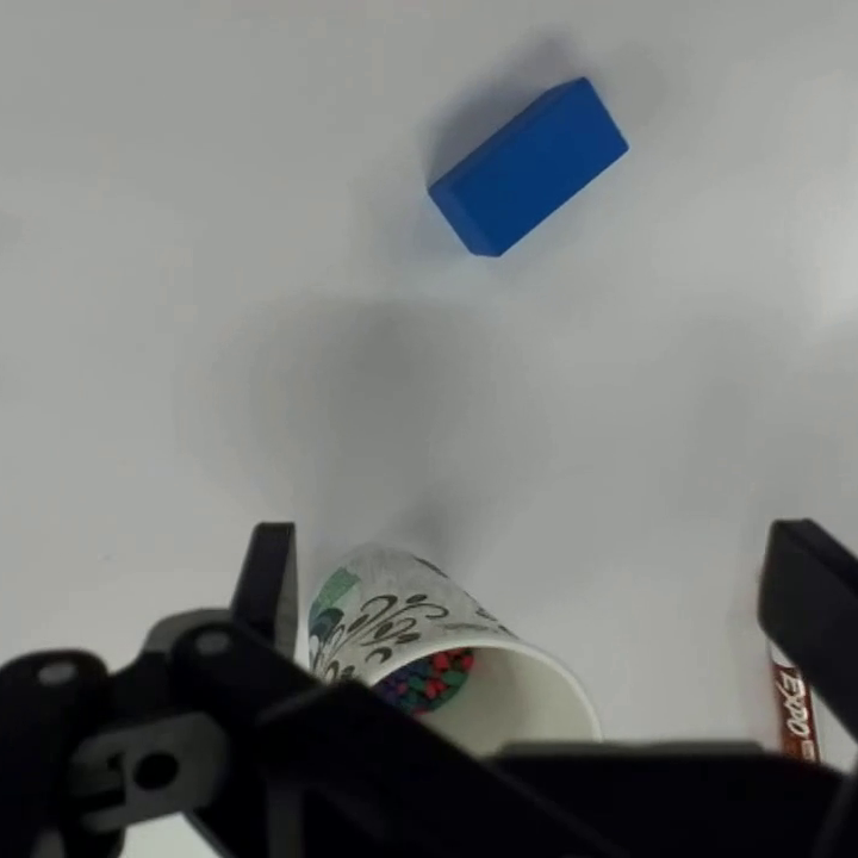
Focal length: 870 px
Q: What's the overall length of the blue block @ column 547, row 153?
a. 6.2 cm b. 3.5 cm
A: a
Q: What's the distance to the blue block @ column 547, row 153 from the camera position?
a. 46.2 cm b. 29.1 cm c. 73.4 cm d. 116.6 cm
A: b
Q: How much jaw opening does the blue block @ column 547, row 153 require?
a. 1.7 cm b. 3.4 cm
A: b
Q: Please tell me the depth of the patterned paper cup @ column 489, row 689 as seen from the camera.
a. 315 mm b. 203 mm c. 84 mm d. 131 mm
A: a
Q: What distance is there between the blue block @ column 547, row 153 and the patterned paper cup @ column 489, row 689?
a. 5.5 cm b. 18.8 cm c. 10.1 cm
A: b
